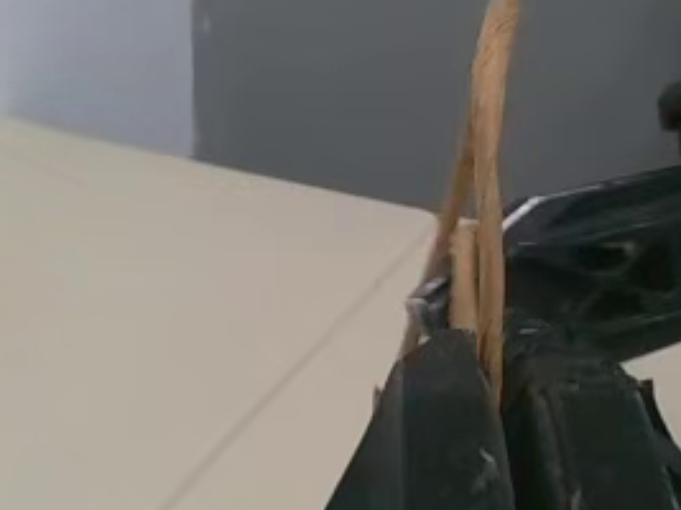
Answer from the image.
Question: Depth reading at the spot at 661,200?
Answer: Around 147 mm.

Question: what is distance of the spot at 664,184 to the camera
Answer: Around 151 mm.

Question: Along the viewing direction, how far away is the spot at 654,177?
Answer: Around 153 mm.

